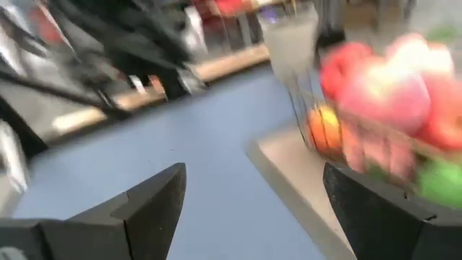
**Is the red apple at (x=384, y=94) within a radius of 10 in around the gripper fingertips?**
Yes.

